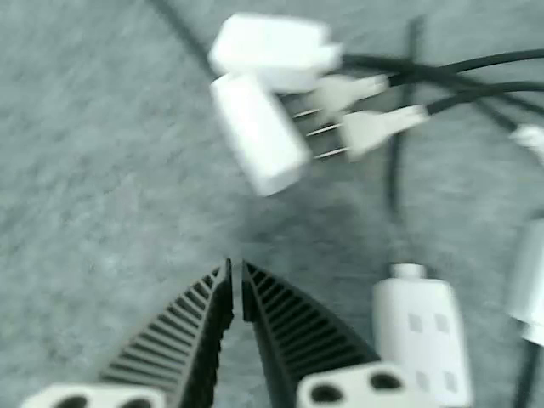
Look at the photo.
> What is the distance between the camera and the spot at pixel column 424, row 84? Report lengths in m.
Roughly 0.208 m
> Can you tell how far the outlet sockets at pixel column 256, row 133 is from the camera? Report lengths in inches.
Roughly 6.3 in
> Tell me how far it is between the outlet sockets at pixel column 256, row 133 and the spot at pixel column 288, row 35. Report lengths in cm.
Roughly 5.2 cm
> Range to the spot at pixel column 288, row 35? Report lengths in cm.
Roughly 17.6 cm
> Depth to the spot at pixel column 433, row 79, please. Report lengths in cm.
Roughly 20.2 cm
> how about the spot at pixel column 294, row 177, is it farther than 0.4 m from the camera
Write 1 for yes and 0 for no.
0
